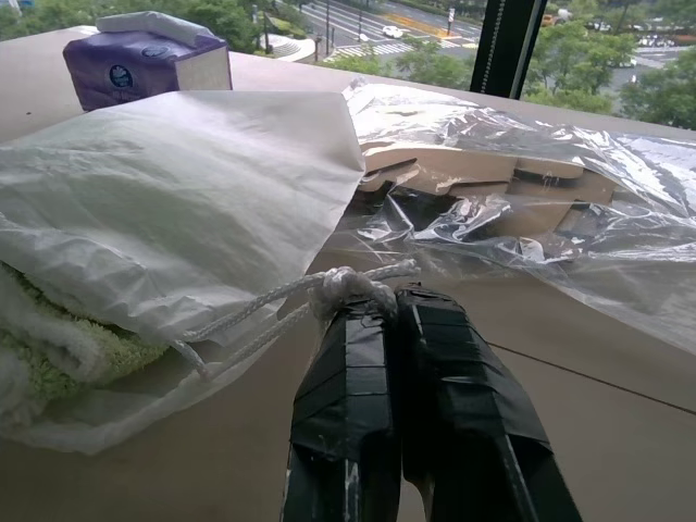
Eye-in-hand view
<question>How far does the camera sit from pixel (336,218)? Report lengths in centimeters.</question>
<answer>approximately 19.7 centimeters</answer>
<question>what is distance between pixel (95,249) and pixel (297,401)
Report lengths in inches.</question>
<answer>approximately 4.2 inches</answer>
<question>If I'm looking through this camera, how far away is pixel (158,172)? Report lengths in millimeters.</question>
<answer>approximately 161 millimeters</answer>
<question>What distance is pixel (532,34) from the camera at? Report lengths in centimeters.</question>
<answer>approximately 69.5 centimeters</answer>
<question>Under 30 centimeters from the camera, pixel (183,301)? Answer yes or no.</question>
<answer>yes</answer>
